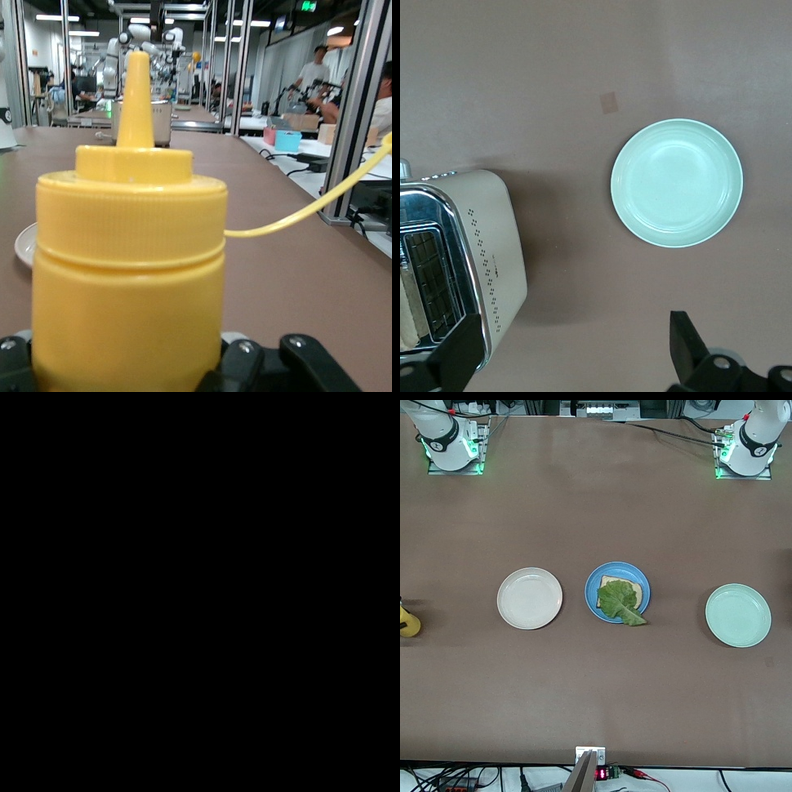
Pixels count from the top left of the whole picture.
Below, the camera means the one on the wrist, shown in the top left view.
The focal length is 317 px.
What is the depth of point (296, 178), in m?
0.94
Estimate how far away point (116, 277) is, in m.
0.08
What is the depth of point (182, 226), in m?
0.08
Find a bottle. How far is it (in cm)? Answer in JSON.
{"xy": [129, 270], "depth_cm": 8.1}
